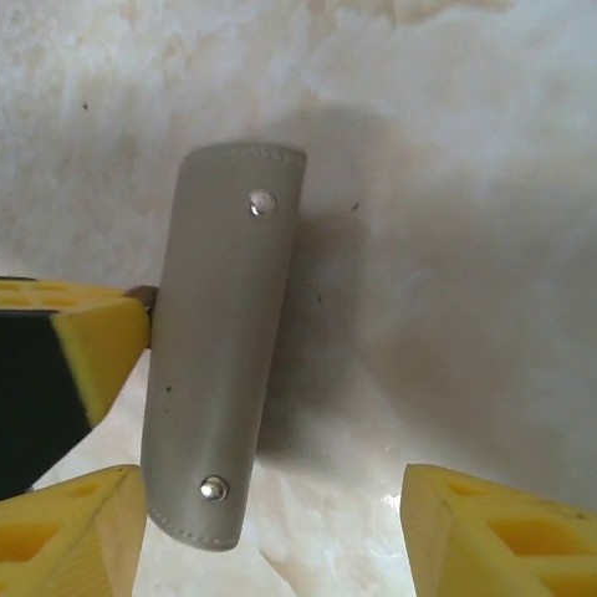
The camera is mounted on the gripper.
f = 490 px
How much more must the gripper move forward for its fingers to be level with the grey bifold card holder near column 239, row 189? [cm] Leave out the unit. 5.0
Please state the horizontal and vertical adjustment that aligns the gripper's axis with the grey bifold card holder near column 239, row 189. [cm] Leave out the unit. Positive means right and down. [-0.8, -4.6]
